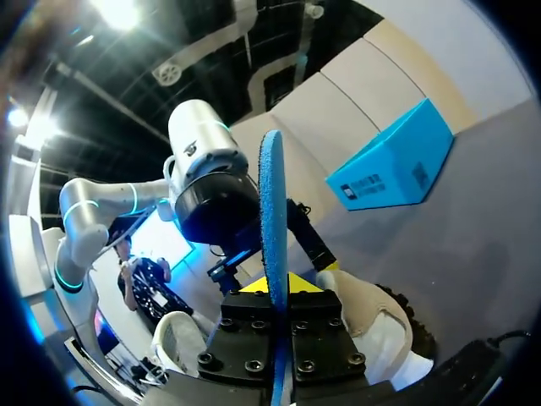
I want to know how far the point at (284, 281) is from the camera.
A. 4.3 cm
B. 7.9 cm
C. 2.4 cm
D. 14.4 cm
B.
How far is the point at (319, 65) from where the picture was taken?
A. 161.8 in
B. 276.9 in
A.
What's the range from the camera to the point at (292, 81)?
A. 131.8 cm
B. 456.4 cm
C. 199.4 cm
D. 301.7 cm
B.
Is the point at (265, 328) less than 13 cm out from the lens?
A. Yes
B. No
A.
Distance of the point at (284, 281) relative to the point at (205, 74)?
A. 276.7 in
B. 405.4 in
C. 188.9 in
C.
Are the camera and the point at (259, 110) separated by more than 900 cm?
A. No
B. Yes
A.
